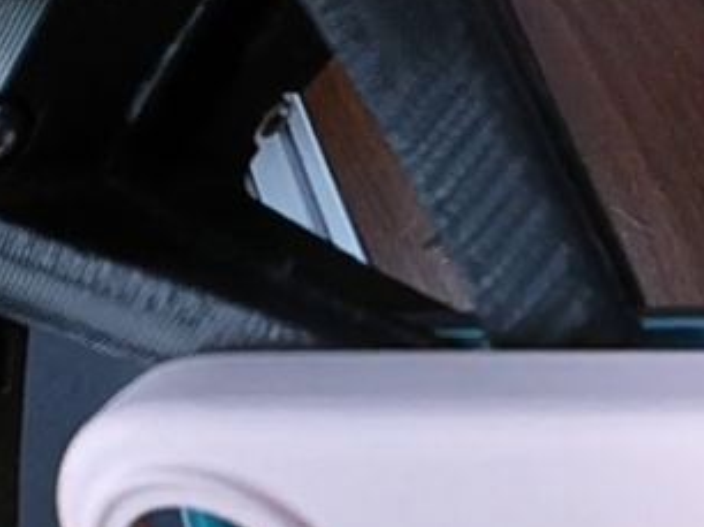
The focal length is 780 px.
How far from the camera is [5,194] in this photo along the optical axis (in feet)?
0.23

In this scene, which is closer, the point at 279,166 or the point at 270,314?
the point at 270,314

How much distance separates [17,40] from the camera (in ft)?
0.20

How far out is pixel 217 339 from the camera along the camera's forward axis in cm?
6.5

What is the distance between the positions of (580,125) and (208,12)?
0.24 m

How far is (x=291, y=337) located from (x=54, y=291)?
2.3 centimetres

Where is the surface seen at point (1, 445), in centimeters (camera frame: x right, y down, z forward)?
(-6.0, 2.8, 12.0)

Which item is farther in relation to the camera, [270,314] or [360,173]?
[360,173]

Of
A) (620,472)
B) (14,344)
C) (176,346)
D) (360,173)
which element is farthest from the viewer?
(360,173)

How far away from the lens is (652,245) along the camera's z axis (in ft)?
0.87

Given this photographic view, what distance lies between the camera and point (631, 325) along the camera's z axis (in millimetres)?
56

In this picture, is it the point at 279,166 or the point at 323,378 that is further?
the point at 279,166

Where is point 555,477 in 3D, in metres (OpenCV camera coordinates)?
(0.013, 0.014, 0.047)

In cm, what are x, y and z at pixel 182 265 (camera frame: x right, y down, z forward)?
(-1.5, 0.0, 6.8)

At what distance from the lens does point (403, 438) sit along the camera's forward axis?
5.0 cm

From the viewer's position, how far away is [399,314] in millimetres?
70

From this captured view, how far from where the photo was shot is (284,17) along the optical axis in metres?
0.09

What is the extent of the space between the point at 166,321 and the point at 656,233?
23.5 cm

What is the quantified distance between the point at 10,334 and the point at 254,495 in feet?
0.26

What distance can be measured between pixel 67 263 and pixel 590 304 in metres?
0.04

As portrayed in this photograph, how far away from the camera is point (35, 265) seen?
0.07m

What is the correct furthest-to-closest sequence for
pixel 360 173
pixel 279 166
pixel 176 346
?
pixel 279 166
pixel 360 173
pixel 176 346

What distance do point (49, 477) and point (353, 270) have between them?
0.44m
